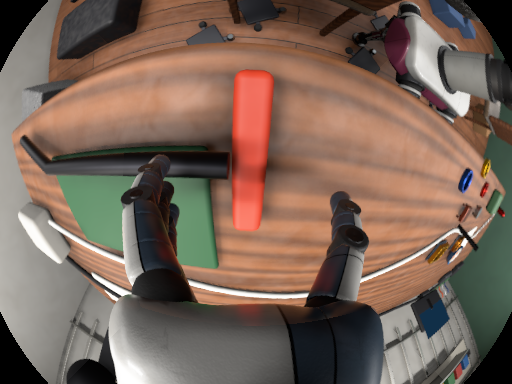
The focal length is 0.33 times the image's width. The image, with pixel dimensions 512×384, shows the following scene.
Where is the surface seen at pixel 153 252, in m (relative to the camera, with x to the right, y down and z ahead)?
(-0.031, 0.018, 0.043)

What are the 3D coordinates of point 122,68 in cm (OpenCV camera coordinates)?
(-15.6, -14.5, 11.7)

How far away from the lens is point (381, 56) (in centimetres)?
61.3

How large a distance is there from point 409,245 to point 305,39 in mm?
1021

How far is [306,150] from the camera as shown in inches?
7.16

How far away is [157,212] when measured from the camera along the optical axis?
6.5 centimetres

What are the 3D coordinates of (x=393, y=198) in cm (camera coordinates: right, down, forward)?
(23.1, 1.1, 22.1)

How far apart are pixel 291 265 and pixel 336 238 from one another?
0.239 meters

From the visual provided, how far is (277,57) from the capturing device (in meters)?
0.129

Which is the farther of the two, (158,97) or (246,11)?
(246,11)

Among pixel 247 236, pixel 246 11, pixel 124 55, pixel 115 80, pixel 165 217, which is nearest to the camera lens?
pixel 165 217

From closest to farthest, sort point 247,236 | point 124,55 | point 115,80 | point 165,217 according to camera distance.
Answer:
point 165,217 < point 115,80 < point 247,236 < point 124,55

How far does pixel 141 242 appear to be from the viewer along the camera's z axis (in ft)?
0.148

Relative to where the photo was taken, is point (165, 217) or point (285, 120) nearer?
point (165, 217)

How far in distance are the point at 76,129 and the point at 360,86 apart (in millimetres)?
396

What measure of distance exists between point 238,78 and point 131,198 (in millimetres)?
119

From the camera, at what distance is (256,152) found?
0.152 m

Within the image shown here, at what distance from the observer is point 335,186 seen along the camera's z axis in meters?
0.207

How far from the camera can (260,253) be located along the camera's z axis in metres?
0.275

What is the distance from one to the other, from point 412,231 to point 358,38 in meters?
1.021

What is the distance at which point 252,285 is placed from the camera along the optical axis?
33.9 centimetres

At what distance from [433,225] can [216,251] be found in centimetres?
54.9

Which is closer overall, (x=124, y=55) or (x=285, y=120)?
(x=285, y=120)
